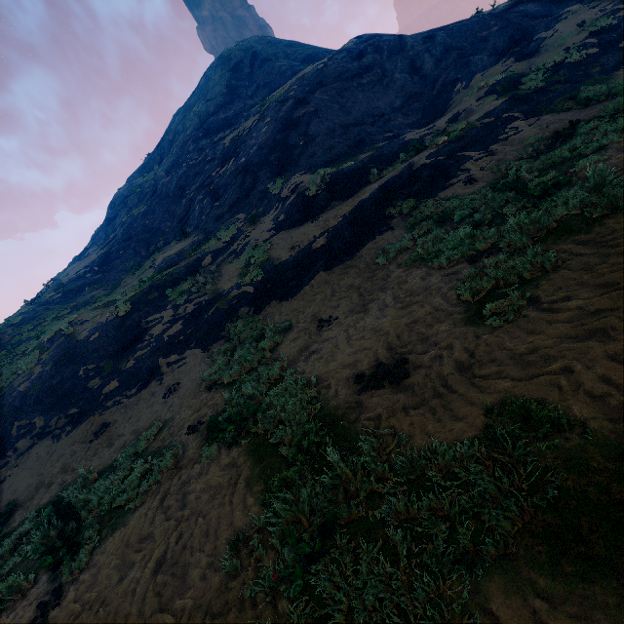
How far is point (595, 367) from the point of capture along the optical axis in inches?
111

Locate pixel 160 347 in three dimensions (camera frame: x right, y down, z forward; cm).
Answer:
(-584, 137, 1202)

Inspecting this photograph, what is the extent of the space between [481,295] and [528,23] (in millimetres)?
23037

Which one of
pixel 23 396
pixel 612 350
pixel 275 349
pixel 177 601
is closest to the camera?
pixel 612 350

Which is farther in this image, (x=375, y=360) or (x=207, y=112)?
(x=207, y=112)

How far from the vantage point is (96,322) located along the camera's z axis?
14789 mm

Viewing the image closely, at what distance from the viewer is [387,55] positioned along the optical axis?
20.6 meters

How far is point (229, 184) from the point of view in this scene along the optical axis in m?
19.6

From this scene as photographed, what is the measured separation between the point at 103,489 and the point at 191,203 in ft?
66.5

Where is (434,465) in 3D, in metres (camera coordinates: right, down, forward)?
(1.11, 1.40, 2.84)

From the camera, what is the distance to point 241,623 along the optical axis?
268 centimetres

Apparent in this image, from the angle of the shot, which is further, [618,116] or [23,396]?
[23,396]

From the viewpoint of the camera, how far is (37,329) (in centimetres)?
1955

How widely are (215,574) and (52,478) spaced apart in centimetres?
907

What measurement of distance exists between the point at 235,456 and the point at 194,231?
17851 millimetres

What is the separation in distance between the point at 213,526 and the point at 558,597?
3.53m

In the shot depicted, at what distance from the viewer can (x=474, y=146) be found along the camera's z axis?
11.7 m

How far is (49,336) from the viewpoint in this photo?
15.9 meters

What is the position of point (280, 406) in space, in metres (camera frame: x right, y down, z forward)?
(-0.54, 1.61, 5.35)

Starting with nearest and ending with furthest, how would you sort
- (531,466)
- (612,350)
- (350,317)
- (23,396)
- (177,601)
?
1. (531,466)
2. (612,350)
3. (177,601)
4. (350,317)
5. (23,396)

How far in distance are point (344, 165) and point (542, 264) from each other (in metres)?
11.8

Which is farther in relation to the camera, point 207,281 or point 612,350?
point 207,281

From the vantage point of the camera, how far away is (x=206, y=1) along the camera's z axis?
228 feet
